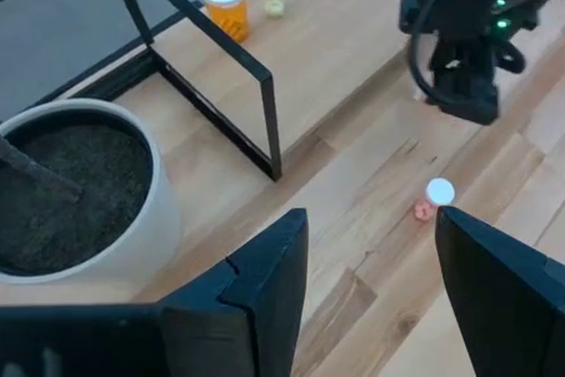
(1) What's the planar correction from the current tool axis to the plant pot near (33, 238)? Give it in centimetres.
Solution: You'd move 21.8 cm left and 9.2 cm down.
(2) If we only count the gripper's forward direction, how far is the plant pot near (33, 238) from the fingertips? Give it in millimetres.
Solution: The plant pot near (33, 238) is 141 mm ahead.
